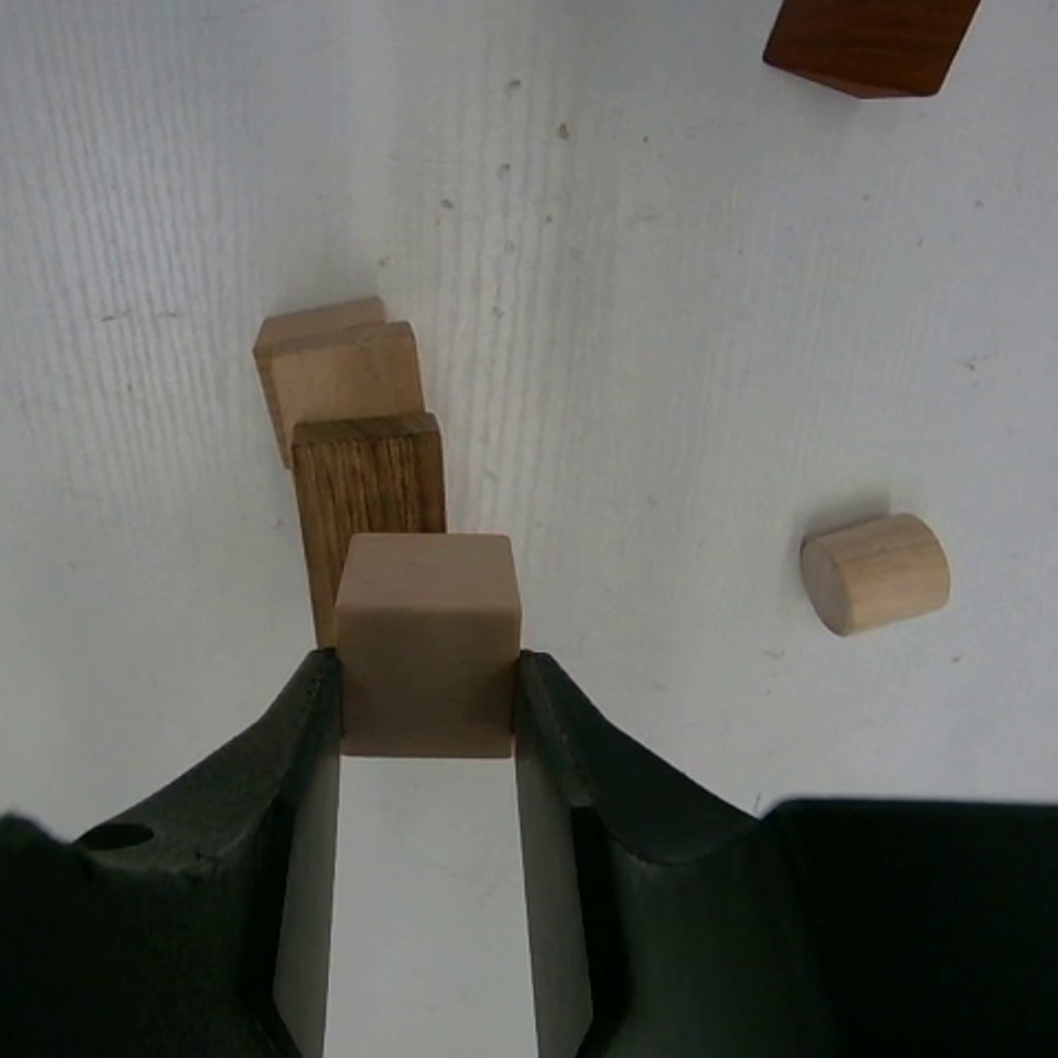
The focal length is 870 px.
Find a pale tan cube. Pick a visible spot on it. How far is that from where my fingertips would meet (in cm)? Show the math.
Where the fingertips would meet: at (437, 647), depth ≈ 14.9 cm
Pale tan cube: at (424, 635), depth ≈ 13.7 cm
Forward = object depth - fingertip depth = 13.7 - 14.9 = -1.2 cm
Right of the fingertips ≈ -0.2 cm
Down from the fingertips ≈ -0.3 cm
Distance = sqrt(forward^2 + right^2 + down^2) = sqrt((-1.2)^2 + (-0.2)^2 + (-0.3)^2) = 1.3 cm
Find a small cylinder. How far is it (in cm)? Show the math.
Position in the image: (873, 574)
Opposite edges: (860, 522), (890, 623)
Size in the image = sqrt((890 - 860)^2 + (623 - 522)^2) = 105 px
Actual size ≈ 3.0 cm
Distance = focal length * actual size / size in the image = 870 * 3.0 / 105 = 24.9 cm
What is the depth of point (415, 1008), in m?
0.329
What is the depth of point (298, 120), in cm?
19.6
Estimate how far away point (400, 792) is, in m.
0.283
